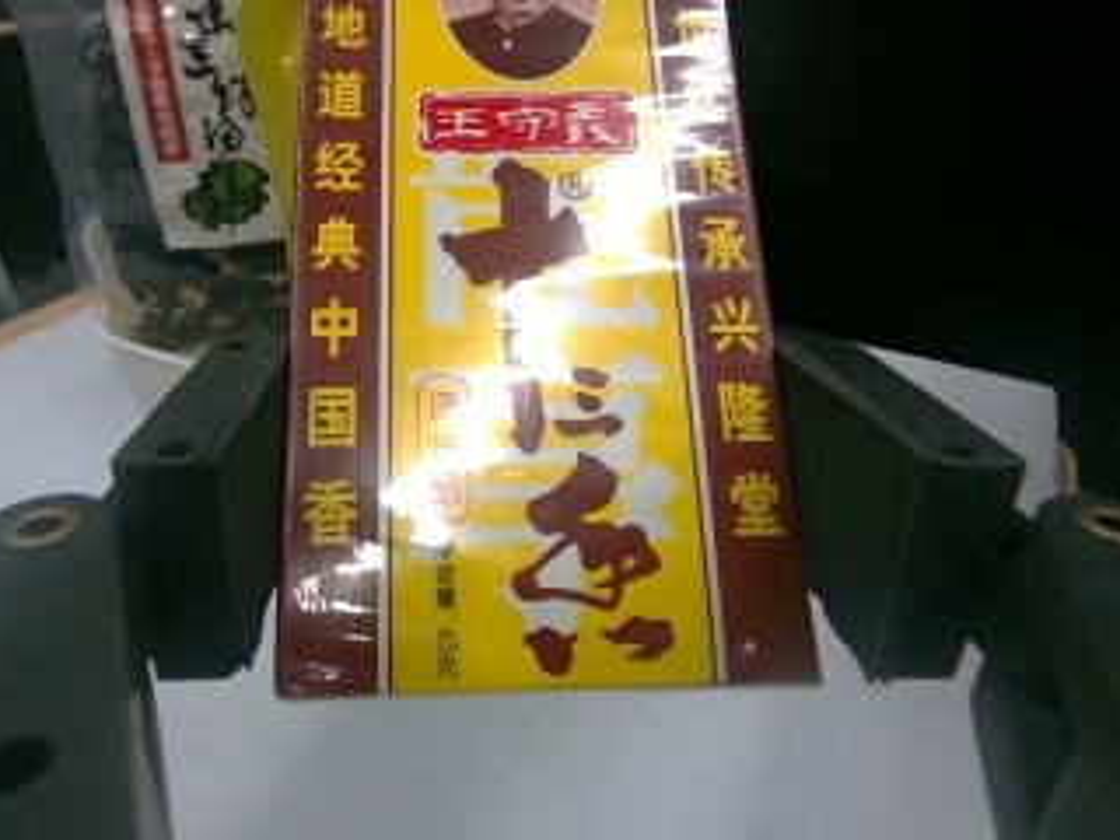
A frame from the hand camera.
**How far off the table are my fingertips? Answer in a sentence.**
The tips are 5.5 inches up.

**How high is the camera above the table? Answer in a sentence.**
The camera is at 7.6 inches.

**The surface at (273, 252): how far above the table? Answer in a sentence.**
Its height is 3.2 inches.

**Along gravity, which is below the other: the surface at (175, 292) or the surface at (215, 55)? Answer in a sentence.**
It's the surface at (175, 292).

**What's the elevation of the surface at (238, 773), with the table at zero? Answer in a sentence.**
It's 0.0 inches up.

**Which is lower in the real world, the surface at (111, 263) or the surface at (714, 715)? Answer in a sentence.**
The surface at (714, 715) is lower.

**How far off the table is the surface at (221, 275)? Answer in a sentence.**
Its height is 2.9 inches.

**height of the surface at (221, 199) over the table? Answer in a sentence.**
Its height is 4.1 inches.

